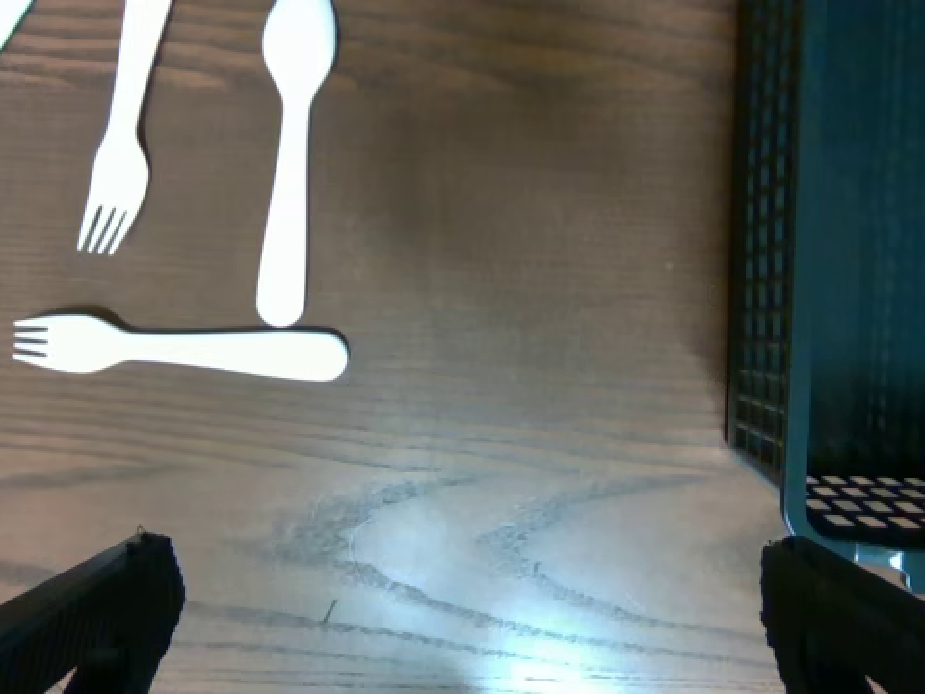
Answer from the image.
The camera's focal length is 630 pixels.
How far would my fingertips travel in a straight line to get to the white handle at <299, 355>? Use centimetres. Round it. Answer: 22 cm
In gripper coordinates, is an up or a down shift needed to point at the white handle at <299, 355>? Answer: down
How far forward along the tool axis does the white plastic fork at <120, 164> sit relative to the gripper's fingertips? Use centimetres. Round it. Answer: 23 cm
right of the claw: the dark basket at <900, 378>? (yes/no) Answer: yes
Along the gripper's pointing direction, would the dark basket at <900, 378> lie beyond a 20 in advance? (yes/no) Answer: no
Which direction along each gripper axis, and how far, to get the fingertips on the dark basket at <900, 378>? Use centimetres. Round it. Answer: 21 cm to the right, 7 cm down, 19 cm forward
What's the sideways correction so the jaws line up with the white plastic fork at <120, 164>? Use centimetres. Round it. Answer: 16 cm to the left
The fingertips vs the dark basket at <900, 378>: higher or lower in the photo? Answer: lower
